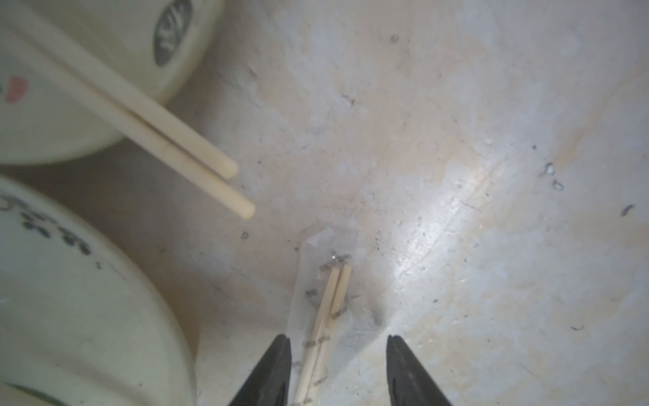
the surface at (118, 67) range from camera - 63 millimeters.
true distance the surface at (226, 268) to the surface at (201, 390) - 67 millimeters.
distance from the surface at (159, 356) to the surface at (234, 392) - 38 millimeters.
estimated 3D distance, the surface at (192, 170) to the surface at (118, 67) - 35 millimeters.
